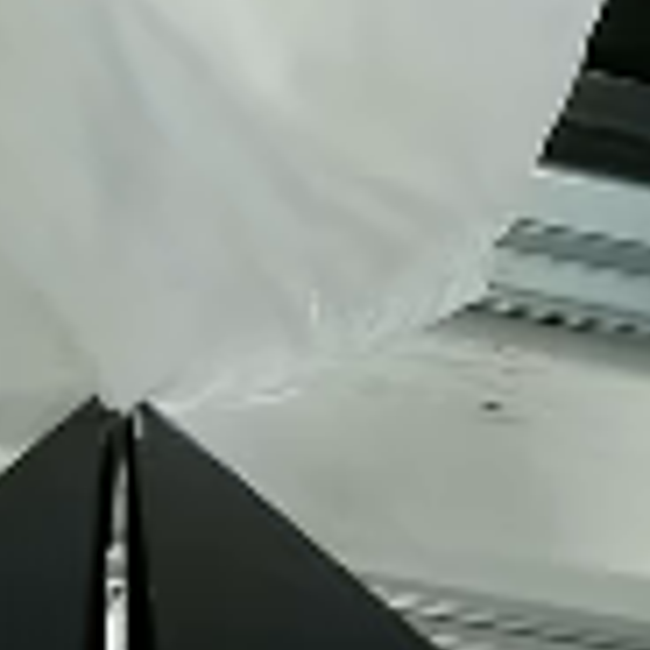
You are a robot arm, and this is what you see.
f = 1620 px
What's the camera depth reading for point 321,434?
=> 40.5 cm from the camera.
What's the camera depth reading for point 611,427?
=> 41.5 cm from the camera.
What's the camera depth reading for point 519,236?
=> 38.4 cm from the camera.
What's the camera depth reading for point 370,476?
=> 41.4 cm from the camera.
